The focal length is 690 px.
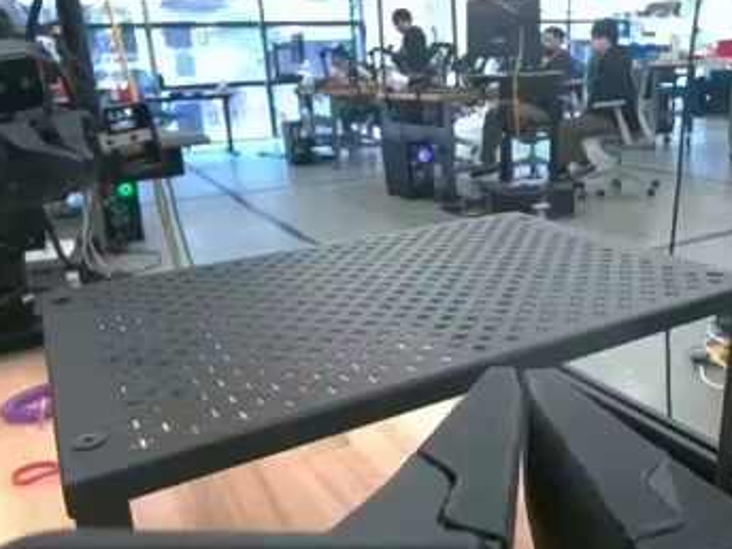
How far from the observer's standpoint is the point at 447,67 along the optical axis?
505.3cm

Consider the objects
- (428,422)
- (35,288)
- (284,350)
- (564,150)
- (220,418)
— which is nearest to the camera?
(220,418)

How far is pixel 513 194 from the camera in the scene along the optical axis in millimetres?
4647

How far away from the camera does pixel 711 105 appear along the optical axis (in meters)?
4.938

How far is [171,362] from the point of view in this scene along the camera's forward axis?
0.289 m

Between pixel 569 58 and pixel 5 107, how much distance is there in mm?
4738

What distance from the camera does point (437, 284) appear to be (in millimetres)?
359

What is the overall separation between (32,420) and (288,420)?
15.33 inches

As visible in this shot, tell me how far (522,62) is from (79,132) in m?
4.451

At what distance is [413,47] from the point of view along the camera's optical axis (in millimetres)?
5151

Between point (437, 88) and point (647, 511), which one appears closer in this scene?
point (647, 511)

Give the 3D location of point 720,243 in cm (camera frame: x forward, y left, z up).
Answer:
(369.2, -202.2, 17.7)

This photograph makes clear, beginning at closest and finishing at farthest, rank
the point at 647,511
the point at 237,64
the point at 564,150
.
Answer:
the point at 647,511, the point at 564,150, the point at 237,64

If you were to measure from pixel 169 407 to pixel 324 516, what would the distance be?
18.3 cm

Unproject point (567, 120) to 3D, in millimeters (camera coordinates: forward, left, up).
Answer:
(4753, -1432, 1098)

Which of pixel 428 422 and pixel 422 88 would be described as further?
pixel 422 88

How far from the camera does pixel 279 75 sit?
5.510 metres

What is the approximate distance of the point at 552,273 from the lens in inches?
14.30

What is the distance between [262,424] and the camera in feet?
0.763

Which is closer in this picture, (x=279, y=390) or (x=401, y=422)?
(x=279, y=390)

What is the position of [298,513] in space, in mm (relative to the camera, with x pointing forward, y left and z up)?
(408, 37, -139)

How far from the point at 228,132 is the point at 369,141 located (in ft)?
3.633

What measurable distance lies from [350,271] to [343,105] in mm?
5357
